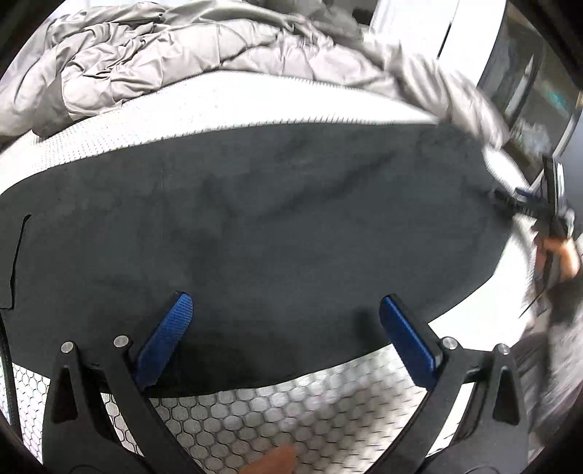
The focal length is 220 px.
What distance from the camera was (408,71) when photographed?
433 millimetres

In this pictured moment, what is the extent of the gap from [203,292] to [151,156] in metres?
0.173

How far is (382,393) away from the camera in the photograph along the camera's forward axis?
10.2 centimetres

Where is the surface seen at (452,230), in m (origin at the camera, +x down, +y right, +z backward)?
(0.004, 0.166, -0.178)

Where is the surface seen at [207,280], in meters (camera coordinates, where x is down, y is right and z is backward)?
(0.034, -0.051, -0.134)

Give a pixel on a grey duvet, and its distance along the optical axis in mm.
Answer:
(164,62), 323 mm

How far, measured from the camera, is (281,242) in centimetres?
15.8

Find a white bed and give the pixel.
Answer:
(109,135)

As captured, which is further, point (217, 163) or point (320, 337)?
point (217, 163)

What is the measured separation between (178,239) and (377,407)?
179mm

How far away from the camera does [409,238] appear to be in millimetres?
169

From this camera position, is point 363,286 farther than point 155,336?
Yes

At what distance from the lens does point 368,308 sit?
134 millimetres

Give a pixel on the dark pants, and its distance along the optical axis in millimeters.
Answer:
[255,219], 168 millimeters

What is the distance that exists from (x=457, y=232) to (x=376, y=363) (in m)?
0.156

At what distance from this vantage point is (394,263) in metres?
0.155

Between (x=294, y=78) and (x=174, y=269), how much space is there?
503 millimetres

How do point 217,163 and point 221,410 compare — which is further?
point 217,163

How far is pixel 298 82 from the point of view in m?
0.441

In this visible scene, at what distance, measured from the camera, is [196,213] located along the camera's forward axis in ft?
0.540
